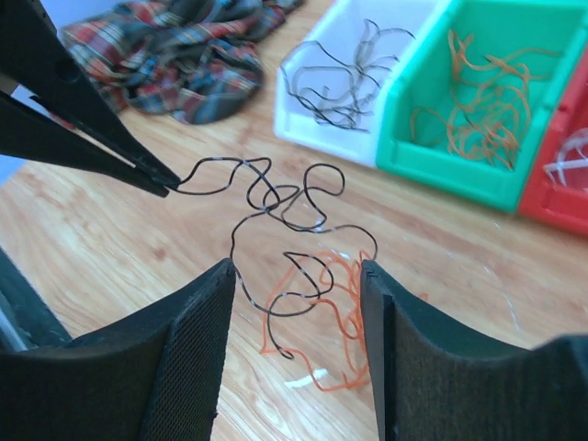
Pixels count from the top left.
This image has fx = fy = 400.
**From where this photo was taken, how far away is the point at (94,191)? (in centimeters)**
51.5 centimeters.

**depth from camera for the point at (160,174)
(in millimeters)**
190 millimeters.

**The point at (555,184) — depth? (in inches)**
10.6 inches.

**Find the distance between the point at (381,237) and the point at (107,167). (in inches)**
9.4 inches.

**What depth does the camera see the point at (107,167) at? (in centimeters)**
16.8 centimeters.

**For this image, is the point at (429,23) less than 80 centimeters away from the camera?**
Yes.

